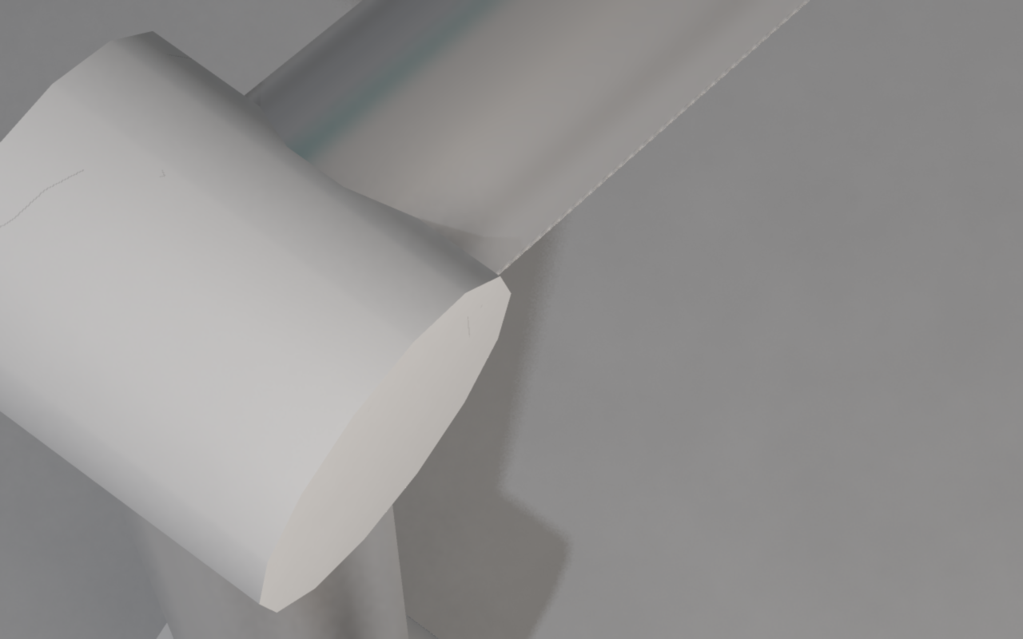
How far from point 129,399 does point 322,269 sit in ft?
0.17

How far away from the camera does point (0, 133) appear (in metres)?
1.45

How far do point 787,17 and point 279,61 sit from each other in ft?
2.15

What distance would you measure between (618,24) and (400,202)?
0.08m

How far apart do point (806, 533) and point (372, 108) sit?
2.205ft

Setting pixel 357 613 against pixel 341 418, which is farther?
pixel 357 613

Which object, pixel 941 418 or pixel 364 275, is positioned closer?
pixel 364 275

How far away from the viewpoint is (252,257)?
2.360ft

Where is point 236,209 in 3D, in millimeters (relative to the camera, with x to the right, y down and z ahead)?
(-61, -24, 724)

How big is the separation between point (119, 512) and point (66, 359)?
2.198 feet

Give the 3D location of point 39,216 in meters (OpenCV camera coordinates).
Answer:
(-0.105, -0.023, 0.725)

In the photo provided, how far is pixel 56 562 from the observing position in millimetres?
1381

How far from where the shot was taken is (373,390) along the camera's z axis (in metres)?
0.71

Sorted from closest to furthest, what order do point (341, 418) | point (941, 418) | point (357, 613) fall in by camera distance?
point (341, 418) < point (357, 613) < point (941, 418)

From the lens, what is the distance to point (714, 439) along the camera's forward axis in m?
1.41

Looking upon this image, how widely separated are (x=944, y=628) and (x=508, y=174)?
0.66m

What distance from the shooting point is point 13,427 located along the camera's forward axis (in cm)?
140.2

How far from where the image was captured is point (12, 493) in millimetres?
1391

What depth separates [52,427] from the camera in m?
0.74

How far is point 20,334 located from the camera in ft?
2.40

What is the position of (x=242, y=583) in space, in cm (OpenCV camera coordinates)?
(-6.1, 6.0, 73.7)

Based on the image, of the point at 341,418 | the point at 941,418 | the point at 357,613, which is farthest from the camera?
the point at 941,418

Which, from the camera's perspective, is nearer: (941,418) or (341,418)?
(341,418)
